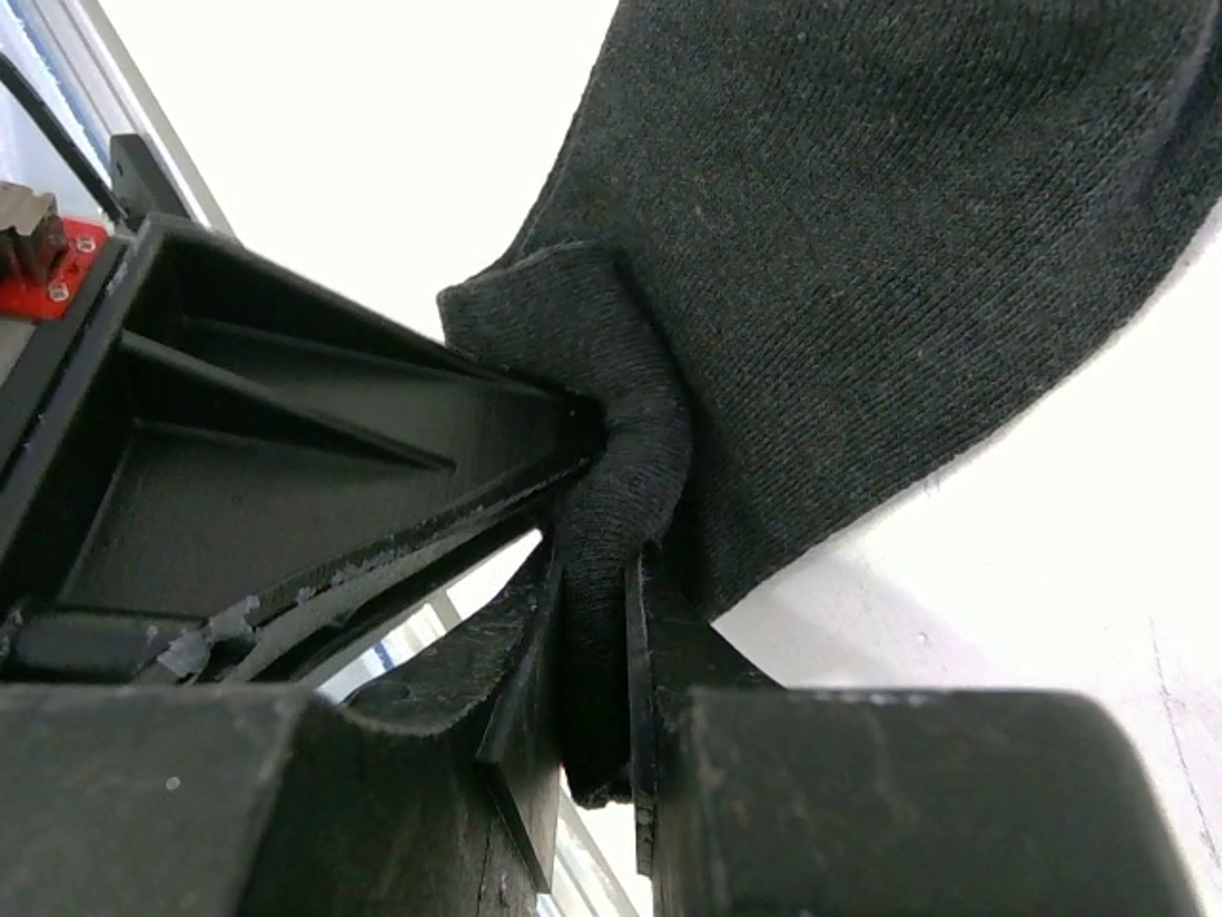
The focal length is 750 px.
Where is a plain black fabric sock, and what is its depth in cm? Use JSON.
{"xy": [846, 224], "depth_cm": 10.4}
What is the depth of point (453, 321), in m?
0.14
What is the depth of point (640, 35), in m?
0.12
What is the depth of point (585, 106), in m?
0.13
